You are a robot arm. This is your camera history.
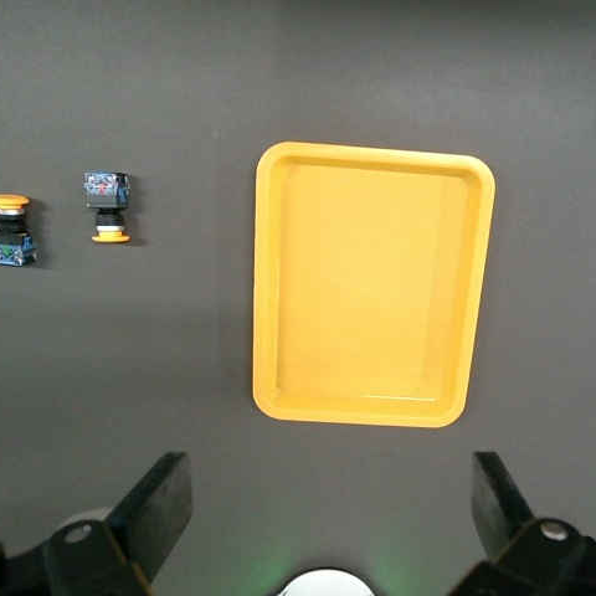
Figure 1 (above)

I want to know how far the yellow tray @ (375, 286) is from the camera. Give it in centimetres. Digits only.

58.8

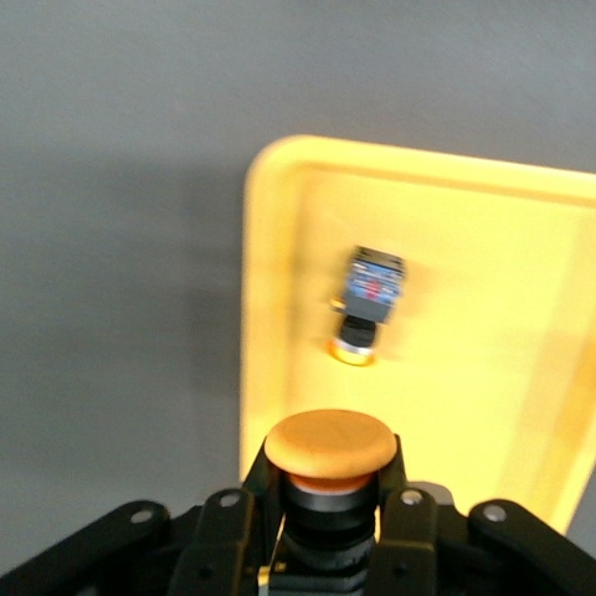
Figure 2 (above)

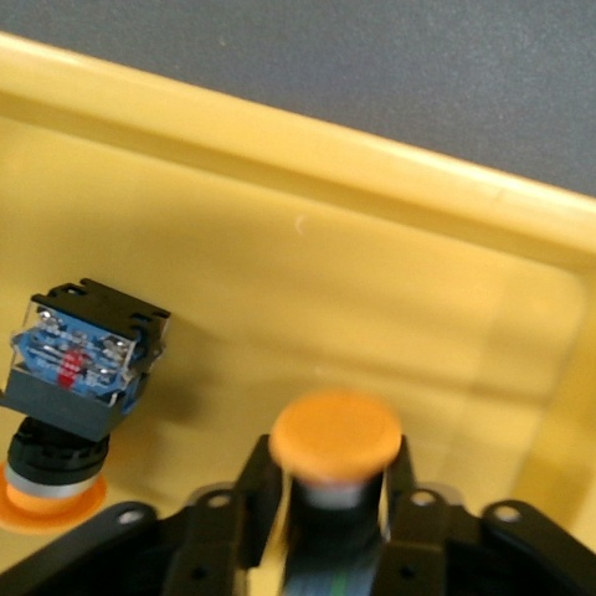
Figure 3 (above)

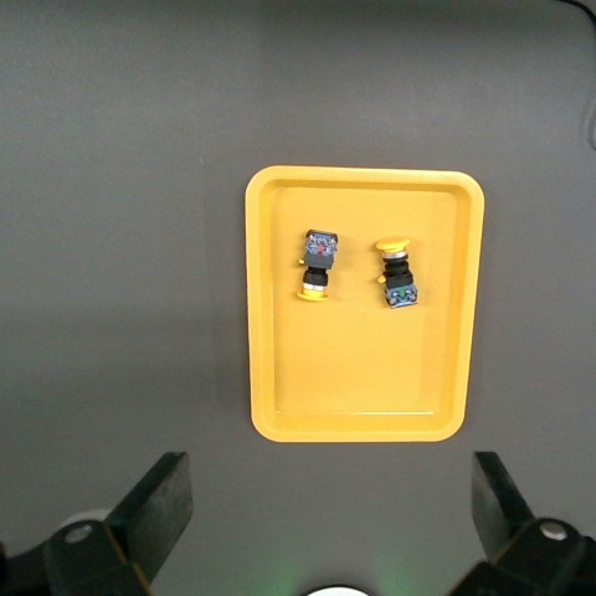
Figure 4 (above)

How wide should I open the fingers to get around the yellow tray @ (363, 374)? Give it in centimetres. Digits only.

26.7

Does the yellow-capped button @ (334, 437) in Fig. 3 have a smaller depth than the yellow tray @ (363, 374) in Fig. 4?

yes

